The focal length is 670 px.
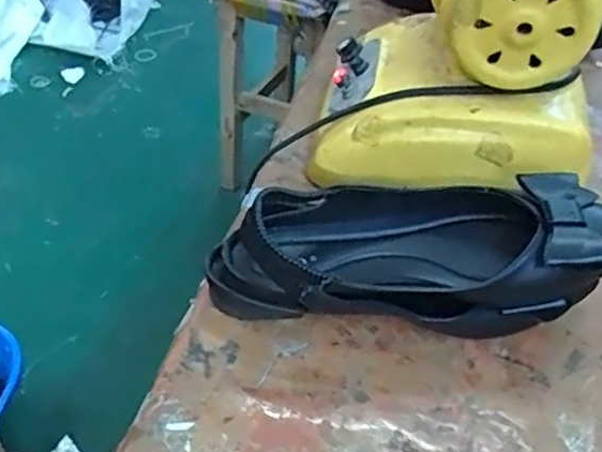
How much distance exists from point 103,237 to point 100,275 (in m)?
0.132

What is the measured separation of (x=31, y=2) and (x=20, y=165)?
687mm

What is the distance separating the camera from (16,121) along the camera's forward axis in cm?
190.6

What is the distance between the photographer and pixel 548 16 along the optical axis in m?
0.441

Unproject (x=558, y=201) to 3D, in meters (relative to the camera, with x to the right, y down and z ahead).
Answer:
(0.156, -0.014, 0.414)

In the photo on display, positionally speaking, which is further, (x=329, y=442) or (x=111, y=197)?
(x=111, y=197)

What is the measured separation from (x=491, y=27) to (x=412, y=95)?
74 millimetres

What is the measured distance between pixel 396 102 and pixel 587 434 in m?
0.260

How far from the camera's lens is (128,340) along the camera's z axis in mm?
1277

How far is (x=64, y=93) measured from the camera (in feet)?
6.411

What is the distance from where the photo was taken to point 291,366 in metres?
0.426

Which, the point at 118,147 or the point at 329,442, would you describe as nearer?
the point at 329,442

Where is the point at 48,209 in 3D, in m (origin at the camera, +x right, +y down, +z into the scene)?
(-0.616, -0.041, 1.599)

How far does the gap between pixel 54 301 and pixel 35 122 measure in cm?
76.6

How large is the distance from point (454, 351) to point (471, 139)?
15.8 centimetres

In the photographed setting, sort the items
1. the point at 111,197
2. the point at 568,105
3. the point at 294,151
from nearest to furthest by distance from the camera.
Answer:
the point at 568,105 < the point at 294,151 < the point at 111,197

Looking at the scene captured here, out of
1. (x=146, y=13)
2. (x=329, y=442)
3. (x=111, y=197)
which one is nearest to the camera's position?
(x=329, y=442)

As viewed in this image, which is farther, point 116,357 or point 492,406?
point 116,357

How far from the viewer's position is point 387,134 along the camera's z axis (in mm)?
510

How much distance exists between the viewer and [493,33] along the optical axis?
46.2 cm

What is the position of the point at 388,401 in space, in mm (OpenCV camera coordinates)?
(54, 108, 409)

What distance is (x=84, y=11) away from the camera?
2172 mm

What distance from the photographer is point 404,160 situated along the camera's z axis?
513 millimetres
